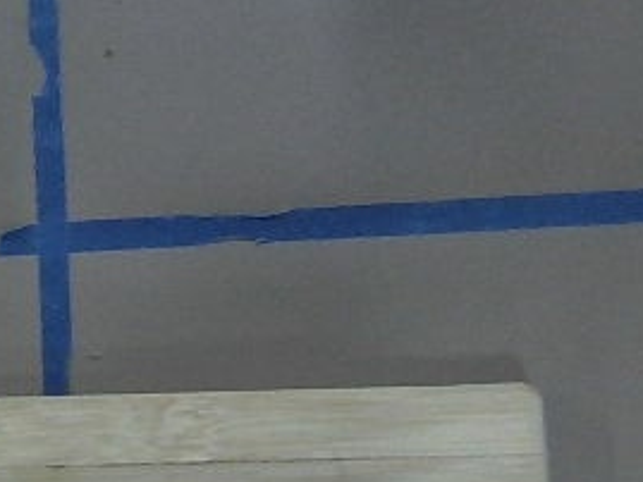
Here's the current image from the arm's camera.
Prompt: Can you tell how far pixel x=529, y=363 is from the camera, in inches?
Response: Roughly 13.2 in from the viewpoint.

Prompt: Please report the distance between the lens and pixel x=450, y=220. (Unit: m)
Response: Depth: 0.337 m.

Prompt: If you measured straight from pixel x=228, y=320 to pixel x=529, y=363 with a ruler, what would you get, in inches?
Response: Somewhere around 3.5 in.

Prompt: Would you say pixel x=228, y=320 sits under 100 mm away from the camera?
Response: No

